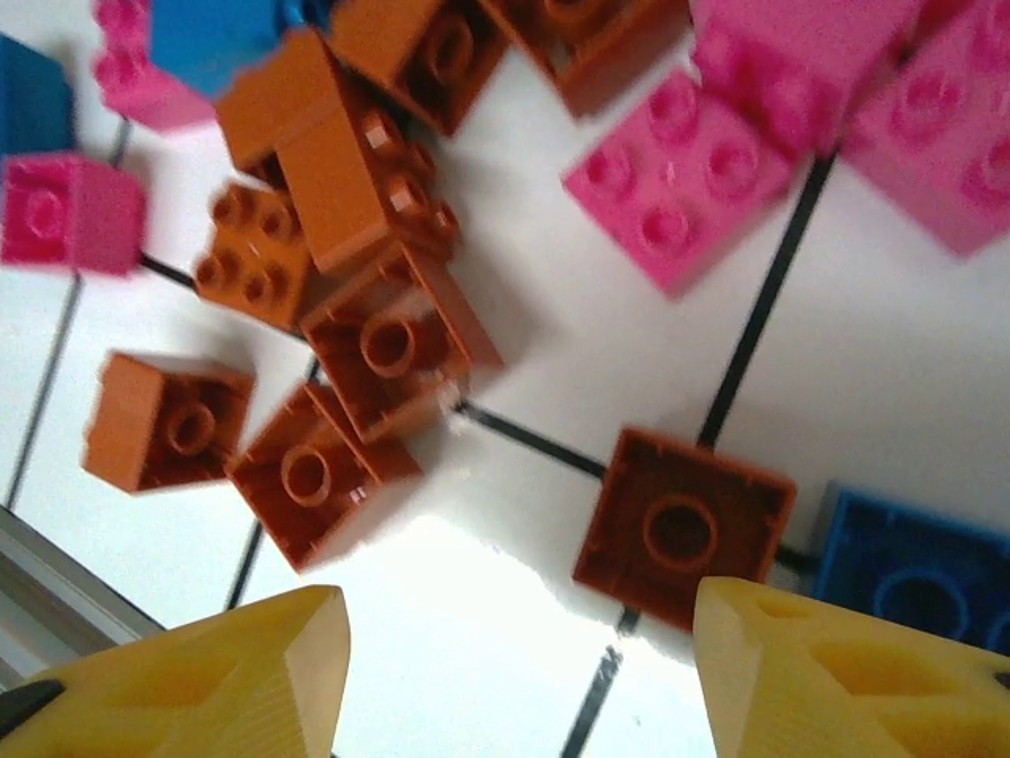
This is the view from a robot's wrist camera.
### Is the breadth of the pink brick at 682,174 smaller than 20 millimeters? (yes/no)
No.

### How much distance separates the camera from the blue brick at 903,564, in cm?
10.6

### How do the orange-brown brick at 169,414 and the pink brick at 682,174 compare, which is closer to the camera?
pink brick

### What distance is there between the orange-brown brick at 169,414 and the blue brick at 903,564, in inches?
6.4

